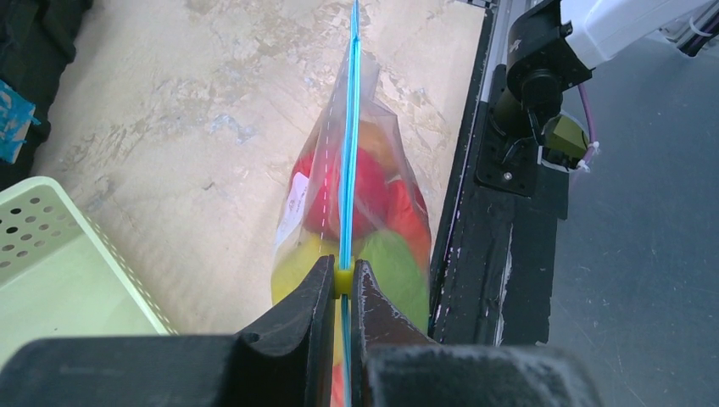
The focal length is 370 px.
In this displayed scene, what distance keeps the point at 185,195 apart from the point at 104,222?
8.1 centimetres

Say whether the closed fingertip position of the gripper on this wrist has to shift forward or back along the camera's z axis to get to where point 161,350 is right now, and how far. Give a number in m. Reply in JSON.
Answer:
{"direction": "back", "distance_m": 0.116}

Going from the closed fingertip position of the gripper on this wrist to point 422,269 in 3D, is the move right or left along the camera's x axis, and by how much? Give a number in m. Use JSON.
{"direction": "right", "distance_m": 0.051}

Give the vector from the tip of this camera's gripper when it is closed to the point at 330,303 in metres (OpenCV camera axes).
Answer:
(-0.002, 0.001, -0.053)

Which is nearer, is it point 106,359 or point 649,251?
point 106,359

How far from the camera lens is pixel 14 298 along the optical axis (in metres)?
0.331

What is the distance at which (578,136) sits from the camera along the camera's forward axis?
468 millimetres

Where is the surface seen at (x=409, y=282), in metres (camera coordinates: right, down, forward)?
(0.032, 0.055, 0.261)

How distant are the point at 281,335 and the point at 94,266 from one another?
1.216 feet

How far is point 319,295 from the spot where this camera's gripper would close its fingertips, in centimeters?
4.9

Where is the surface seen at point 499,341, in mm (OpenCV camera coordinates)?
(131, 131, 351)

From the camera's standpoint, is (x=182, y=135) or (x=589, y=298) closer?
(x=589, y=298)

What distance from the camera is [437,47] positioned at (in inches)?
20.88

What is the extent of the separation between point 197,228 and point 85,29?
1.122ft

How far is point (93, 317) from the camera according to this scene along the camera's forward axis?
1.085 ft

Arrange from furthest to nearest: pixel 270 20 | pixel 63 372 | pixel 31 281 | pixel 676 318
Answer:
pixel 270 20, pixel 676 318, pixel 31 281, pixel 63 372

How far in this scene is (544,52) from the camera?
0.332m

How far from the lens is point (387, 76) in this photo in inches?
19.47

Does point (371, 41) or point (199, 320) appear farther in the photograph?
point (371, 41)

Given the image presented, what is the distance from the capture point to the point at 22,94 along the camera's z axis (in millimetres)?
337

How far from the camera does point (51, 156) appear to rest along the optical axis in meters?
0.398

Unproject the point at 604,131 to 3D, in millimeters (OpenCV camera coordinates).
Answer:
(317, -98, 479)

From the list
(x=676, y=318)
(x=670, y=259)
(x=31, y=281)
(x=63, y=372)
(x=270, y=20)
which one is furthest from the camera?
(x=270, y=20)

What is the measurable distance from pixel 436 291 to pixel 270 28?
421 millimetres

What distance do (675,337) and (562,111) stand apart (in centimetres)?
29.0

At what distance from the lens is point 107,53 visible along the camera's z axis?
1.534 ft

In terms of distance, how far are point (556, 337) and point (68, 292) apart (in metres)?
0.469
